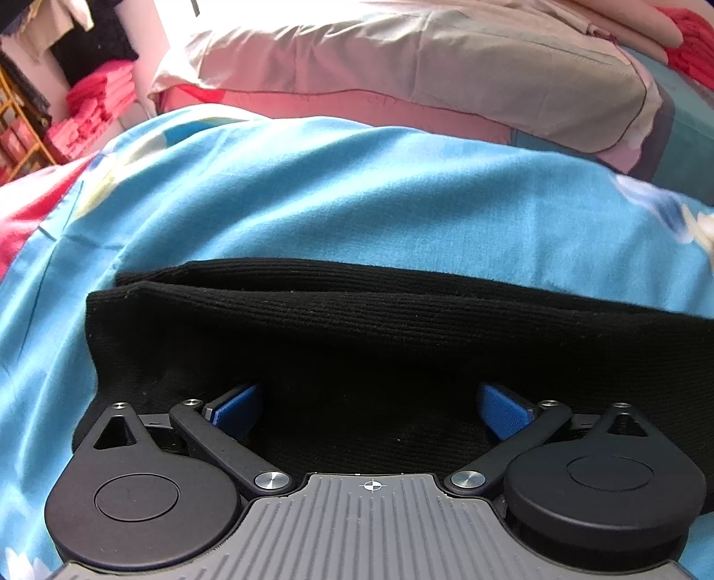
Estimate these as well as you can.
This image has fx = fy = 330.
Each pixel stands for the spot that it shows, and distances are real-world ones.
Input: Checking: how far is pixel (425, 455) from pixel (112, 385)?
Output: 16.5 centimeters
Input: Compared with pixel (425, 455), is pixel (112, 385) closer to the camera? True or false?
Output: false
Input: Checking: how far is the grey-pink pillow seen at (424, 75) from my camera right now?
Output: 50.2 centimeters
Input: What's the depth of the blue bedsheet seen at (357, 188) in this frame?
Output: 19.6 centimeters
Input: Seen from the camera, which is farther off, pixel (618, 226) or pixel (489, 419)?
Output: pixel (618, 226)
Input: Which is the more distant of pixel (310, 264) and pixel (412, 391)?
Output: pixel (310, 264)
Input: Check whether the distance from the camera to pixel (104, 248) is below 10 centimeters. True or false?
Output: false
Input: Tell me the distance between the blue bedsheet seen at (357, 188) and pixel (489, 419).
Output: 15.0 centimeters
